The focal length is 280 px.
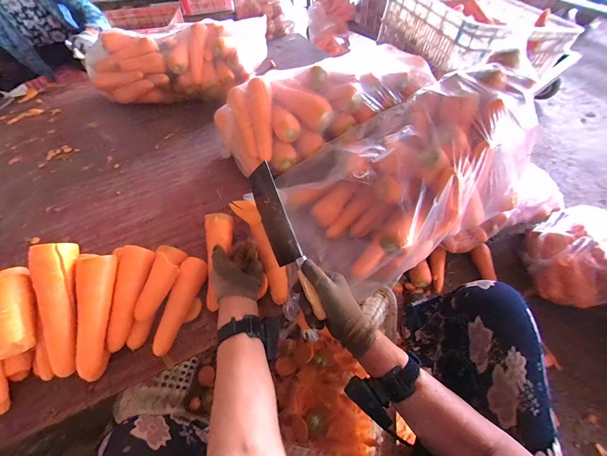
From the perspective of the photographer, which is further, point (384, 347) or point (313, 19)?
point (313, 19)

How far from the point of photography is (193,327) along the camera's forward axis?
1.696ft

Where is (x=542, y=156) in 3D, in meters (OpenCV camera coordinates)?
(1.013, -0.301, 1.176)

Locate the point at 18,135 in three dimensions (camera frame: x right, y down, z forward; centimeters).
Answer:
(-90.0, -29.3, 87.5)

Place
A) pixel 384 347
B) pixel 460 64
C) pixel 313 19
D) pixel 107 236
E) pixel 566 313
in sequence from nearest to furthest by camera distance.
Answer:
pixel 384 347
pixel 107 236
pixel 460 64
pixel 566 313
pixel 313 19

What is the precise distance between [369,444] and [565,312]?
68.1 centimetres

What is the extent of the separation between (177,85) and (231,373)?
85.1 centimetres

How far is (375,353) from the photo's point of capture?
0.39 metres

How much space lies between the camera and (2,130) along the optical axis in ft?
2.94

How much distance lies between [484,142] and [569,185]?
0.91 metres

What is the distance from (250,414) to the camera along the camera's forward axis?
33.3cm

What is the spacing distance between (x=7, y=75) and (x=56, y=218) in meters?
0.93

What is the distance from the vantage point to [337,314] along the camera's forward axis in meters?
0.41

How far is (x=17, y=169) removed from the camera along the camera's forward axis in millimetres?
778

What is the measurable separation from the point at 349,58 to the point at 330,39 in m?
0.91

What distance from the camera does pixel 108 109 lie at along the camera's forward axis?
92.3cm

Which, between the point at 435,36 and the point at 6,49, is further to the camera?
the point at 6,49

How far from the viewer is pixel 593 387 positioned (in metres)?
0.71

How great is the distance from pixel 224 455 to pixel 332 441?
16.16 inches

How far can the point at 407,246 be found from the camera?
18.97 inches

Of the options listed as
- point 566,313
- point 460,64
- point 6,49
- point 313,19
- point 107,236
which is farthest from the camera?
point 313,19

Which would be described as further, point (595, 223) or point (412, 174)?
point (595, 223)

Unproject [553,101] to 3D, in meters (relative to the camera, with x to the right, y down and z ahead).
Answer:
(1.210, -0.612, 1.342)
